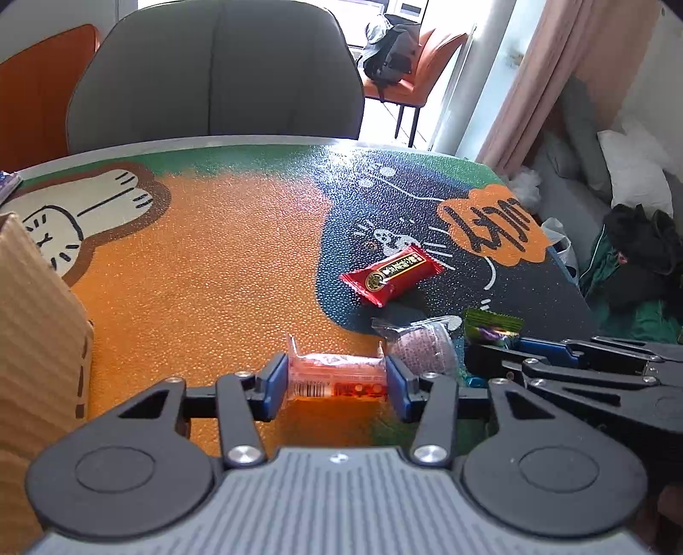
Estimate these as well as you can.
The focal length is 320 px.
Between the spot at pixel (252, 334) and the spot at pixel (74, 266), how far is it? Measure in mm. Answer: 156 mm
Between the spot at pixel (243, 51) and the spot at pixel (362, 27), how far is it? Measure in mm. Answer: 2690 mm
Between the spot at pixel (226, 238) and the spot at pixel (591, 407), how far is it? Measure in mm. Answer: 236 mm
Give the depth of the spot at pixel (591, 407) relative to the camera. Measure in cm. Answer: Approximately 8.1 cm.
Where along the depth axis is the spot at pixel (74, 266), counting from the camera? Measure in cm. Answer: 17.8 cm.
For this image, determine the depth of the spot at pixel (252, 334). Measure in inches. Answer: It's about 7.1 in away.
